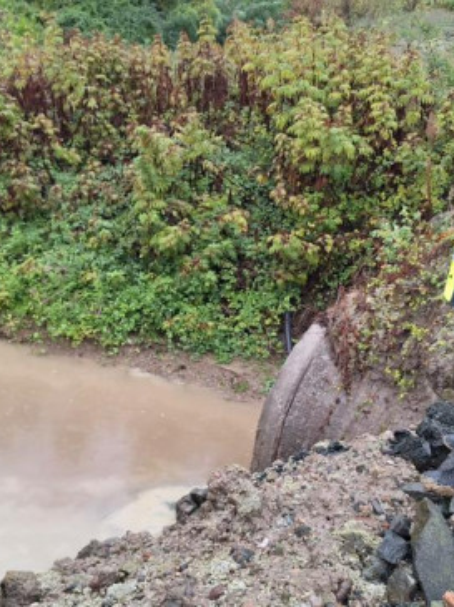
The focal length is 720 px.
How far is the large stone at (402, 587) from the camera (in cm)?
297.7
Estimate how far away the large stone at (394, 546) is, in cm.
314.5
